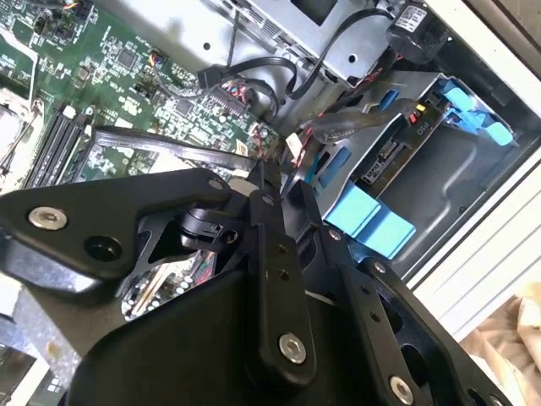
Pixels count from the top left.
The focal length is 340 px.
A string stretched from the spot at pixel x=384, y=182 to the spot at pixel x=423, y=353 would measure 121 millimetres.
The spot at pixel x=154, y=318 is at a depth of 65 millimetres.
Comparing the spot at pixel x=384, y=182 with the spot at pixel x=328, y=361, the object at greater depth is the spot at pixel x=384, y=182.
